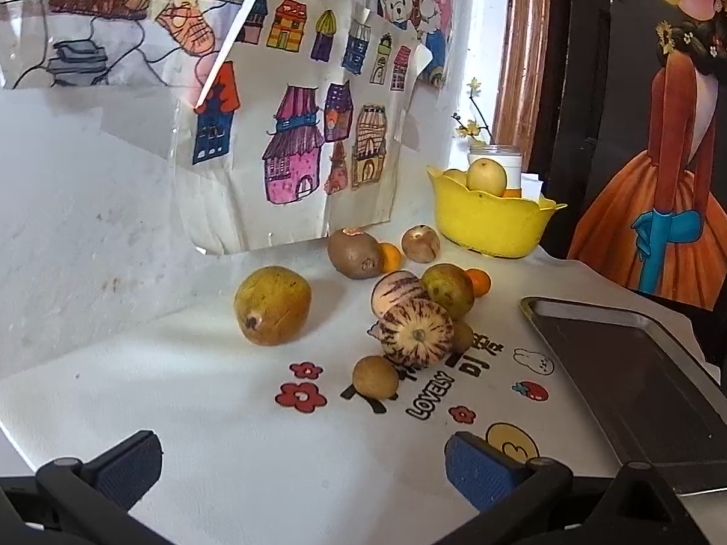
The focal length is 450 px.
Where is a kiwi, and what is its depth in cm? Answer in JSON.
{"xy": [354, 253], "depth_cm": 43.7}
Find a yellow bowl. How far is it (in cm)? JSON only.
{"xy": [487, 223], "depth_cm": 55.7}
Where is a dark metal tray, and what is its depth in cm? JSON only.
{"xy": [658, 408], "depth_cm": 29.1}
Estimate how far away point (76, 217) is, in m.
0.252
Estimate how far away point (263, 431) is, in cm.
24.1
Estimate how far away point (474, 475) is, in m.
0.114
